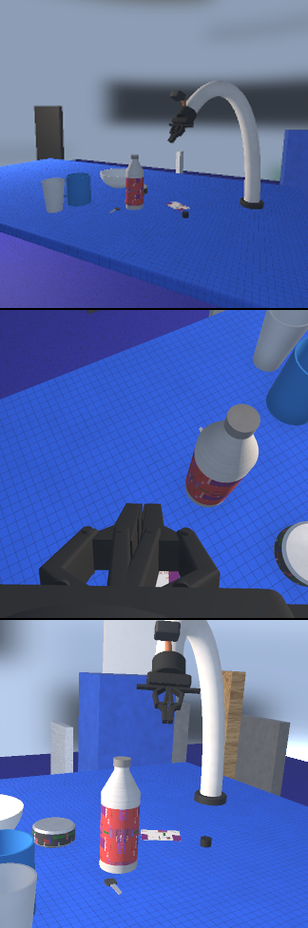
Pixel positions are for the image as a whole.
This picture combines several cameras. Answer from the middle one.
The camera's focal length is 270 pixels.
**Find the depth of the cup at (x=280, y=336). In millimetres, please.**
Close to 428mm.

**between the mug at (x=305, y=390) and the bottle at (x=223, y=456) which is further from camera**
The mug is the farther one.

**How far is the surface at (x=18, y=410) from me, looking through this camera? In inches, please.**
I'd say 19.1in.

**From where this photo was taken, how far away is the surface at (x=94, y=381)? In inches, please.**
Close to 19.9in.

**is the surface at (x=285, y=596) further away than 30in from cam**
no

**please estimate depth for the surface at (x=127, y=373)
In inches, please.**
Its depth is about 20.2in.

